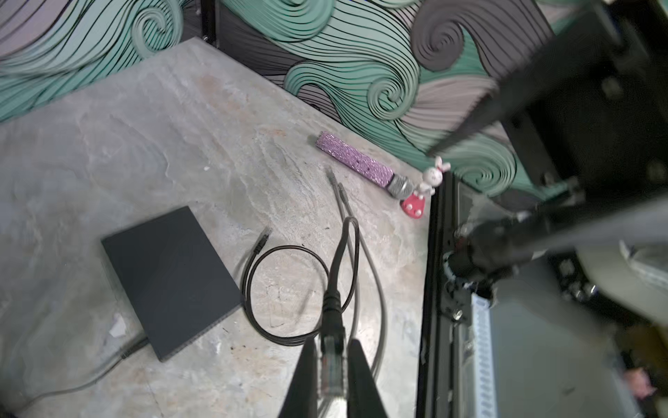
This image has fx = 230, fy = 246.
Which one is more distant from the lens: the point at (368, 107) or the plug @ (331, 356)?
The point at (368, 107), I'd say.
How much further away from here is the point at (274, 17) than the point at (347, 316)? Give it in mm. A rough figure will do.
I'd say 200 millimeters.
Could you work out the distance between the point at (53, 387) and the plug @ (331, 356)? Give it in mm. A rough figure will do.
I'd say 331 millimeters.
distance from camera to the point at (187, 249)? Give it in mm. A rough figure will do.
About 318 millimeters from the camera.
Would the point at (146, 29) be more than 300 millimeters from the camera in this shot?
Yes.
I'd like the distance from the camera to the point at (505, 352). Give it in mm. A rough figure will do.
About 440 millimeters.
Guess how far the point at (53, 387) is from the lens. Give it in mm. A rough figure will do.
Depth: 233 millimeters.
